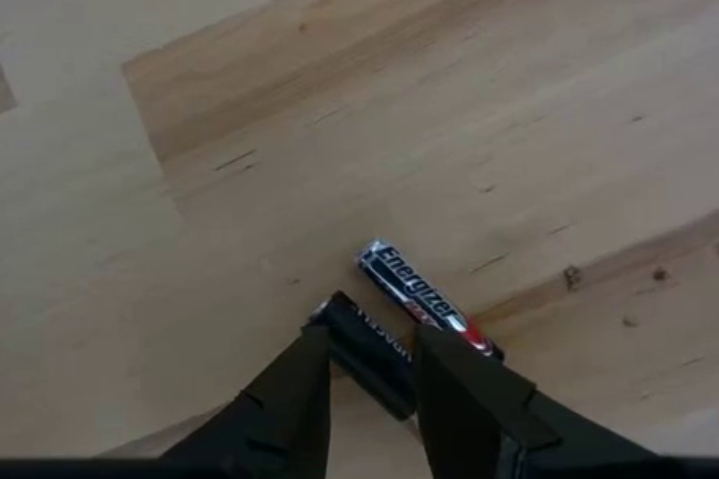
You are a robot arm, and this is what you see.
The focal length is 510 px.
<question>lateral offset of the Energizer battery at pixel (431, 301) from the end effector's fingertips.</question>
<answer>1.8 cm to the right</answer>
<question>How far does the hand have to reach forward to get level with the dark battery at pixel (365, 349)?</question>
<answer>about 1.3 cm</answer>
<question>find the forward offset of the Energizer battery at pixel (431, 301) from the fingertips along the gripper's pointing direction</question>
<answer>about 1.7 cm</answer>
